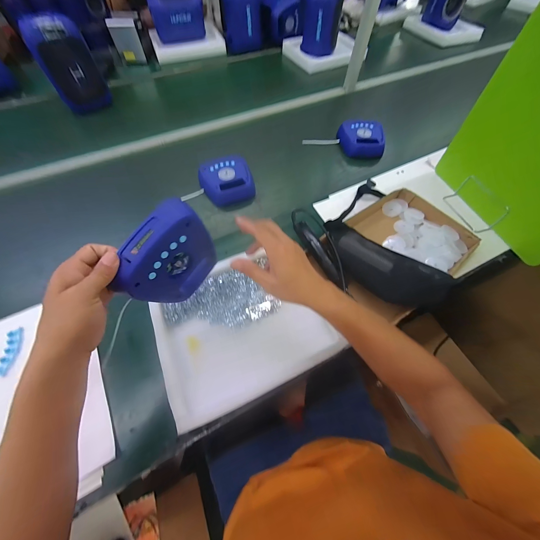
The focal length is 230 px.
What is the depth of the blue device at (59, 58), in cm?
88.9
